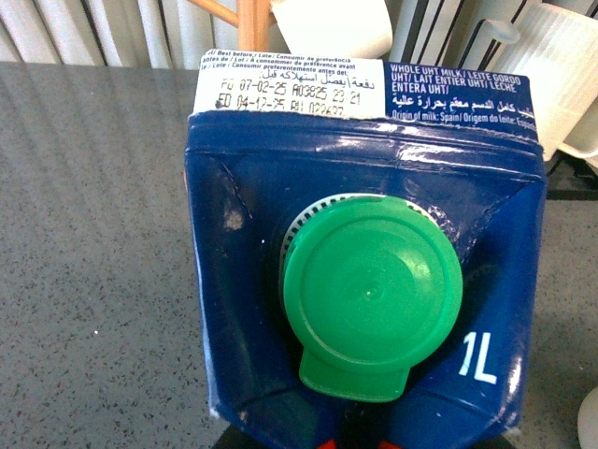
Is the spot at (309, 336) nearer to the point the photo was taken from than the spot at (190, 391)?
yes
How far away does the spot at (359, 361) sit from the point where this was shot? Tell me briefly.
Roughly 6.5 cm from the viewpoint.
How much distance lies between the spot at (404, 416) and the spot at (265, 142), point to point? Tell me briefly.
Looks like 5.4 cm.
